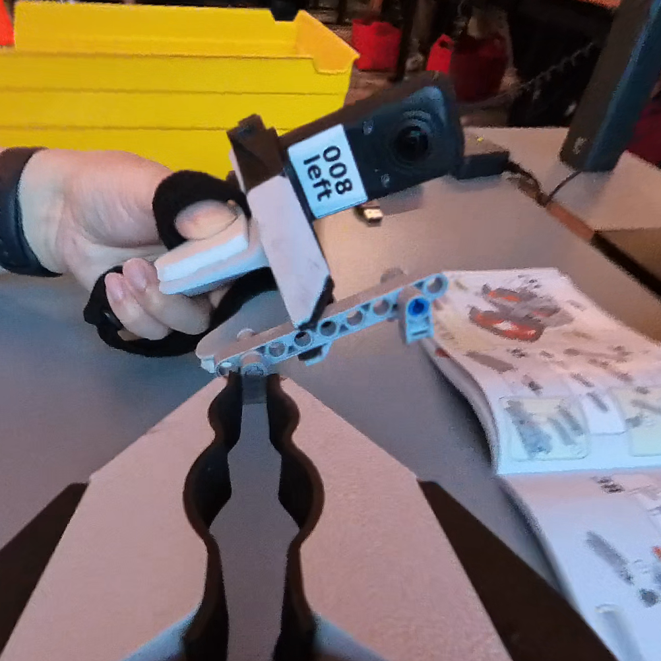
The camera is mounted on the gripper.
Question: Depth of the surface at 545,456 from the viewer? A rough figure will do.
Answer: From where the picture was taken, the surface at 545,456 is about 24 cm away.

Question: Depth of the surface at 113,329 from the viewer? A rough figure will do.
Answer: From where the picture was taken, the surface at 113,329 is about 25 cm away.

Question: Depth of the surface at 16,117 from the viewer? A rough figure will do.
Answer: From where the picture was taken, the surface at 16,117 is about 40 cm away.

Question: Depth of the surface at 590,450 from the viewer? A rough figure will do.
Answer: From where the picture was taken, the surface at 590,450 is about 25 cm away.

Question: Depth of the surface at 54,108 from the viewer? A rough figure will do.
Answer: From where the picture was taken, the surface at 54,108 is about 40 cm away.

